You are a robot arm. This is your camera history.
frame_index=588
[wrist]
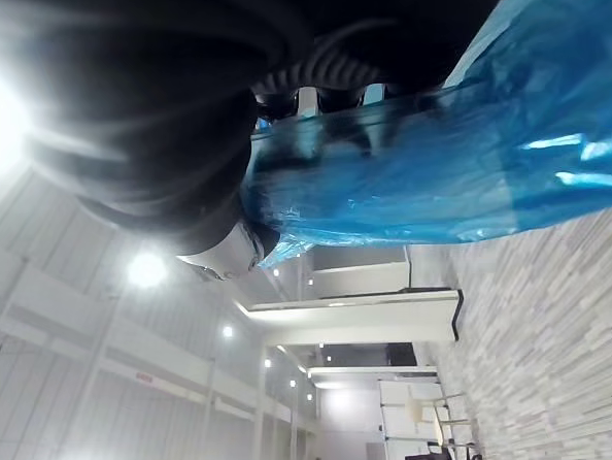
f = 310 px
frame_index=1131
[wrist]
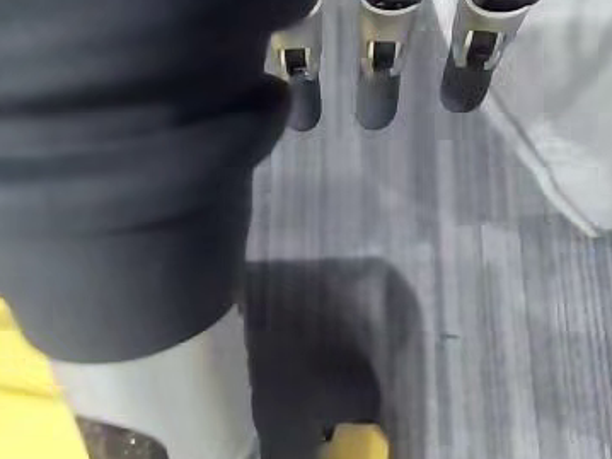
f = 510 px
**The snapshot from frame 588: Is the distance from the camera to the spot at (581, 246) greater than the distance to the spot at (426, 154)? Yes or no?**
yes

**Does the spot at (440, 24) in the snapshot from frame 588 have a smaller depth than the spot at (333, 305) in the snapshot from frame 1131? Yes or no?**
yes

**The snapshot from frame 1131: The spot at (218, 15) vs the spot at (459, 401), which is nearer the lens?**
the spot at (218, 15)

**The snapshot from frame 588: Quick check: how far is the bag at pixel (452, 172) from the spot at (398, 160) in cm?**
1.5 cm

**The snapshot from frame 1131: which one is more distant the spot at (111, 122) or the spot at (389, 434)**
the spot at (389, 434)

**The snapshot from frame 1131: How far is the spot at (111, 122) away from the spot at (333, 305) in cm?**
70.2 cm

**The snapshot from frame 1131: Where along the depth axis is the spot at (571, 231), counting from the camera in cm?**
59.4 cm

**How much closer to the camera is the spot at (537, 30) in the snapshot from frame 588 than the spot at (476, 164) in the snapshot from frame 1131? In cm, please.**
57.8 cm

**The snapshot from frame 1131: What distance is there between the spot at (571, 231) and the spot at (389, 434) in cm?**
33.1 cm

